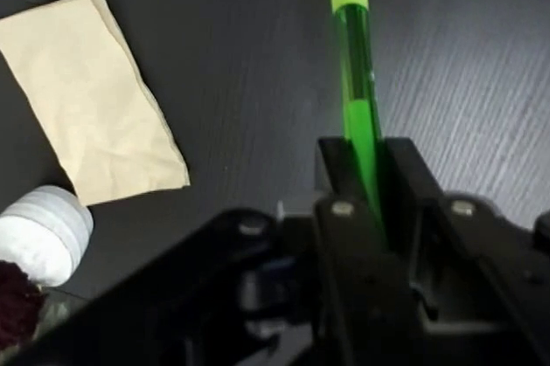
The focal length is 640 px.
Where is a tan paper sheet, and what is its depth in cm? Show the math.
Location: (60, 40)
Edge pixels: (42, 6), (136, 194)
Apparent size = √((136 − 42)² + (194 − 6)²) = 210 px
Physical size ≈ 16.5 cm
Depth = focal length × physical size / apparent size = 640 × 16.5 / 210 = 50.3 cm
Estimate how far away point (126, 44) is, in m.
0.453
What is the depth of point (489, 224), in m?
0.120
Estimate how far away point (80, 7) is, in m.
0.446
